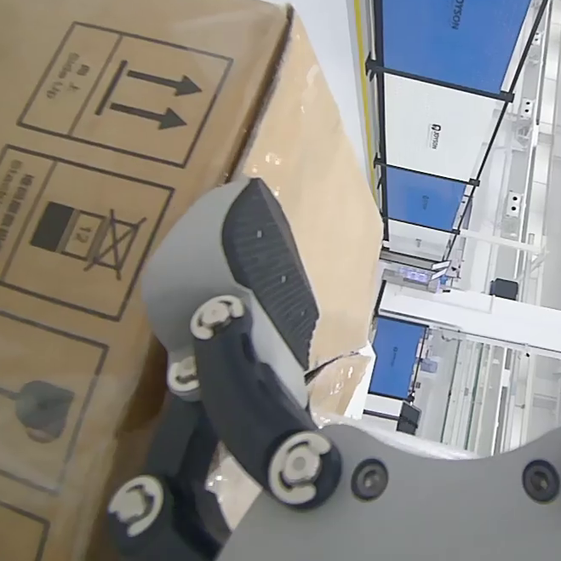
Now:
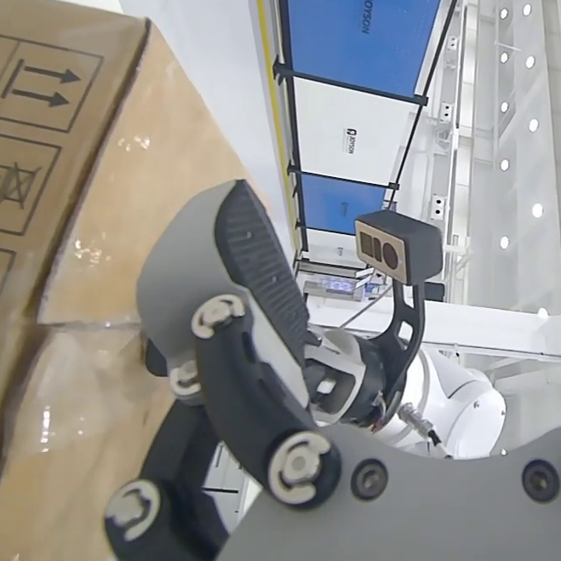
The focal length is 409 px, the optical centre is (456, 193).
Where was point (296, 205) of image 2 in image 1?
[380, 196]
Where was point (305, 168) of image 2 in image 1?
[390, 161]
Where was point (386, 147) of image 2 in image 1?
[469, 143]
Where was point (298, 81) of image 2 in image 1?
[388, 77]
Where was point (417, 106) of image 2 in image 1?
[502, 103]
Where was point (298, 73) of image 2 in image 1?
[388, 69]
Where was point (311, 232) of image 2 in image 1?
[393, 223]
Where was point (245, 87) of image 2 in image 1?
[338, 83]
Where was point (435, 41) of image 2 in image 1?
[525, 36]
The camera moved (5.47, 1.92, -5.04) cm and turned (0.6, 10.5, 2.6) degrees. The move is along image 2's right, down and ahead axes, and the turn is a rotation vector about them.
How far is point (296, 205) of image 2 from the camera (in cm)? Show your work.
Match in image 1: (380, 196)
Lens distortion: small
With the camera's turn undone = (380, 196) rotated by (-0.6, -10.5, -2.6) degrees = (299, 206)
Disparity in x = 299 − 296 = 3 px, too small to triangulate
Depth by eye ≈ 488.3 cm
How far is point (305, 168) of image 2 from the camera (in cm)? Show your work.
Match in image 1: (390, 161)
Lens distortion: small
With the camera's turn undone = (390, 161) rotated by (-0.6, -10.5, -2.6) degrees = (309, 169)
Disparity in x = 309 − 305 = 4 px, too small to triangulate
Depth by eye ≈ 415.1 cm
